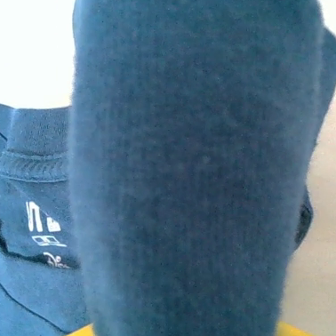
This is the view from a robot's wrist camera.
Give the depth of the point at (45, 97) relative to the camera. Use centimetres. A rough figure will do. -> The point at (45, 97) sits about 22 cm away.
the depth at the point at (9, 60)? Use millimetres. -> It's about 242 mm away.
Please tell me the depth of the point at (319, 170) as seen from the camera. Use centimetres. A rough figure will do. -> Depth: 13 cm.
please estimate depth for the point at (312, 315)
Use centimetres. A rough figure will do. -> It's roughly 13 cm from the lens.
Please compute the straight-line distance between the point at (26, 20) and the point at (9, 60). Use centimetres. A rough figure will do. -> 3 cm
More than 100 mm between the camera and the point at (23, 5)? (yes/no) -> Yes.
